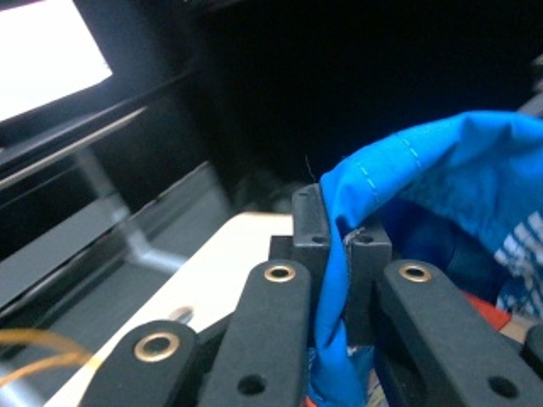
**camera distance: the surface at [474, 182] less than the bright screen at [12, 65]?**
yes

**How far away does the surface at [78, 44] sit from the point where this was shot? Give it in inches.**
74.1

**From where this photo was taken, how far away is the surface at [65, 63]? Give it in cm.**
185.1

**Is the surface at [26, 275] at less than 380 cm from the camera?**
yes

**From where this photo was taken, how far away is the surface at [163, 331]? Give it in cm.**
6.2

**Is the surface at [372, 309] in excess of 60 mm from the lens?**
yes

